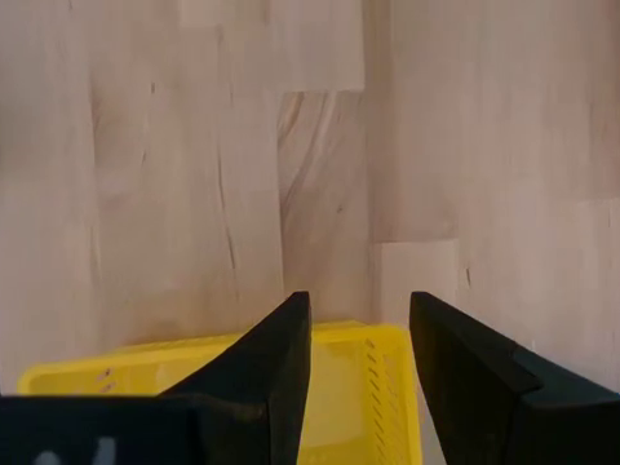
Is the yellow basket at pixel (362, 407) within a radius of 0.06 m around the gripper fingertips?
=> No.
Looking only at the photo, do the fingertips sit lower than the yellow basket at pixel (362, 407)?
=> No.
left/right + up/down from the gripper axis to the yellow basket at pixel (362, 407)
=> Right by 0.008 m and down by 0.105 m.
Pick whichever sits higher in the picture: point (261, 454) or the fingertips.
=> The fingertips.
